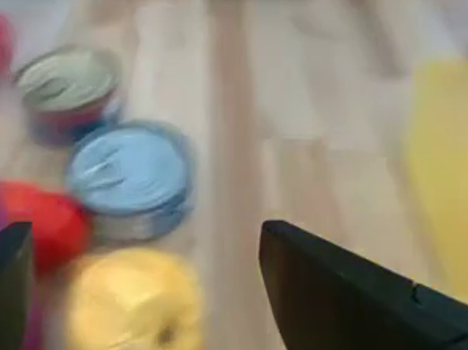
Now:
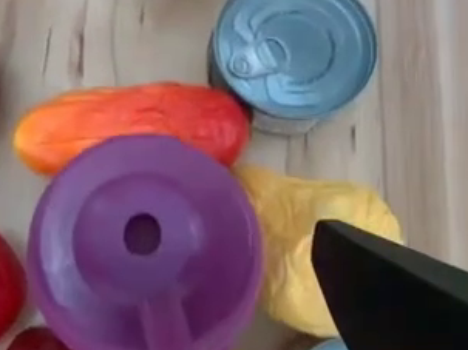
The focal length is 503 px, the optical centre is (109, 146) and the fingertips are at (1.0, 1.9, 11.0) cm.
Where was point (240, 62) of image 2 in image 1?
[88, 177]
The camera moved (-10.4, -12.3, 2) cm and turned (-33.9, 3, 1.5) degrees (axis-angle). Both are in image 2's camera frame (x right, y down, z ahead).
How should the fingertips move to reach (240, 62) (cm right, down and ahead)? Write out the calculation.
Same point in image 1: (88, 177)
Lens distortion: small
Corrected for the turn = (88, 177) rotated by (33.9, -3, -1.5) degrees = (52, -148)
Shift in y = -148 - 62 = -210 px
Pixels from centre = -148 - 146 = -294 px
Depth = (focal length × move down - pixels from centre × move ahead) / shift = (503 × (-12.3) - (-294) × 2) / (-210) = (-6186.9 - (-588)) / (-210) = -5598.9 / (-210) = 26.7 cm
Right of the camera = (x - centre x) × depth / focal length = (240 - 109) × 26.7 / 503 = 7.0 cm
Down from the camera = (y - centre y) × depth / focal length = (62 - 146) × 26.7 / 503 = -4.5 cm
From the fingertips = (right, down, depth) - fingertips = (7.0, -4.5, 26.7) - (1.0, 1.9, 11.0) = (6.0, -6.4, 15.7) cm
Between the fingers? no
